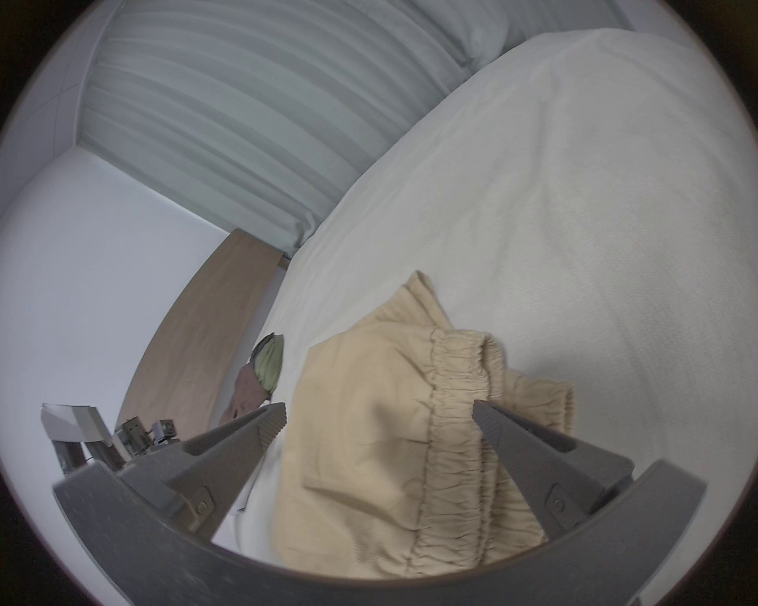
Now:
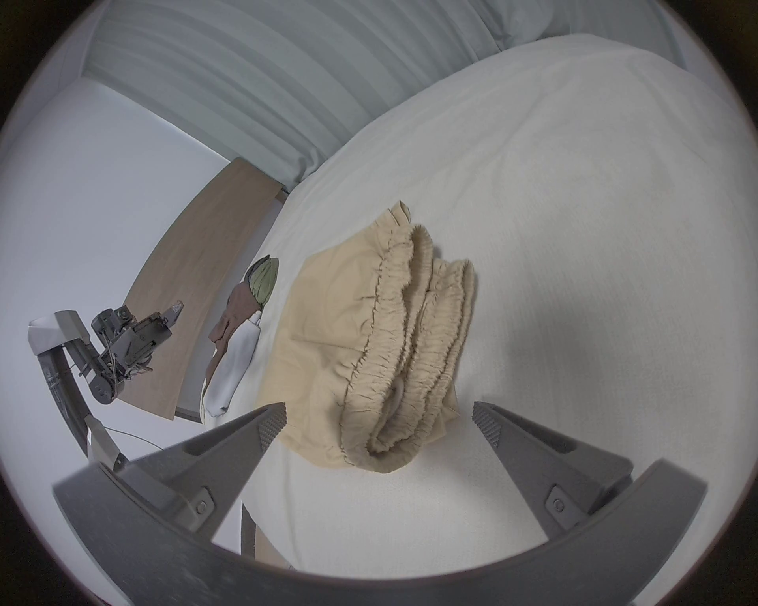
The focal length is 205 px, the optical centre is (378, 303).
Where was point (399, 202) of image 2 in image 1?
[416, 273]
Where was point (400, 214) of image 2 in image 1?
[420, 290]
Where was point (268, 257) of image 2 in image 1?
[272, 335]
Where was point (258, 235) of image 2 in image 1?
[263, 306]
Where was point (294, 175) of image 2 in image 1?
[293, 241]
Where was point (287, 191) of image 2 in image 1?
[288, 257]
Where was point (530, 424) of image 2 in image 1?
on the gripper
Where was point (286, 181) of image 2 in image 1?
[287, 248]
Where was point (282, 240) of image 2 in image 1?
[287, 314]
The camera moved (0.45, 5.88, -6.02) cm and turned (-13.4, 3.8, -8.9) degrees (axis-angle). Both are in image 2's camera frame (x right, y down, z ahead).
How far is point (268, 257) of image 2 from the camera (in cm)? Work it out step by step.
Same point in image 1: (272, 335)
Lens distortion: too large to triangulate
Depth by eye ≈ 59.7 cm
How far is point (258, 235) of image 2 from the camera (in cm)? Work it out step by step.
Same point in image 1: (263, 306)
Lens distortion: too large to triangulate
Depth by eye ≈ 109.0 cm
